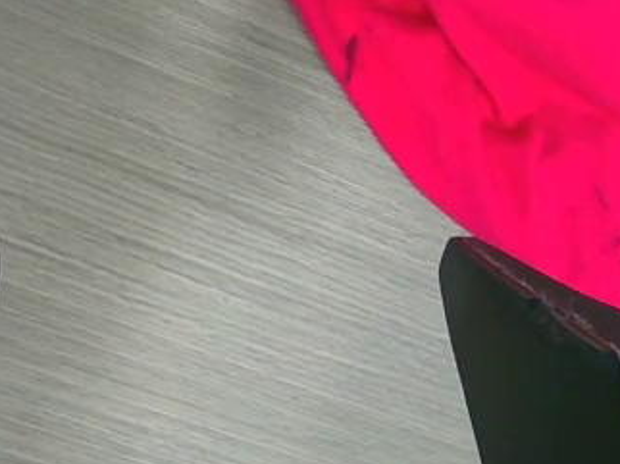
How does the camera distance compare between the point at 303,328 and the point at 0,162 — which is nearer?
the point at 0,162

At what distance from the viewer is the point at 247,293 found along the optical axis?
0.305 m

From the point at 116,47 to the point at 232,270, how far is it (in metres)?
0.098

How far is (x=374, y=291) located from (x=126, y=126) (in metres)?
0.120

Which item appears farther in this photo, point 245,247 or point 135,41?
point 245,247

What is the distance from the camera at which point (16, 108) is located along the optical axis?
272mm

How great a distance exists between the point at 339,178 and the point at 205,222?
0.183 feet

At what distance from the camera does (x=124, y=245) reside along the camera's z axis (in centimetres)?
29.2

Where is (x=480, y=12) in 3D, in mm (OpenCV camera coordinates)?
(63, -81, 279)

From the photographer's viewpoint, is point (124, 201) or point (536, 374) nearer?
point (536, 374)

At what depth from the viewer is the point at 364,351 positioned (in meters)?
0.320

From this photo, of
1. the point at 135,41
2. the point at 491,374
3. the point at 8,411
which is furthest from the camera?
the point at 8,411

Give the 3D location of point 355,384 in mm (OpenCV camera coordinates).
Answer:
(18, 62, 323)

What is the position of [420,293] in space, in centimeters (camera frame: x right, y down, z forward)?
(4.5, 2.4, 31.8)

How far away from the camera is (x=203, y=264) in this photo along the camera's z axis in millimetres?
299

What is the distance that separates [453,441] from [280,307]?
3.83 inches

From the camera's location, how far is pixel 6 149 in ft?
0.903

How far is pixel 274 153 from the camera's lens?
29.4 cm

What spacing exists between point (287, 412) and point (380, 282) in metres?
0.066

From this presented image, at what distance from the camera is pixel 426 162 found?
30.3 cm

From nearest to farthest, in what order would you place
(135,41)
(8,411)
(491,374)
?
(491,374) < (135,41) < (8,411)

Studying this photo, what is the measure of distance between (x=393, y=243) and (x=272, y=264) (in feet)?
0.163

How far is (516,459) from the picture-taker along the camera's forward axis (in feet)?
0.392
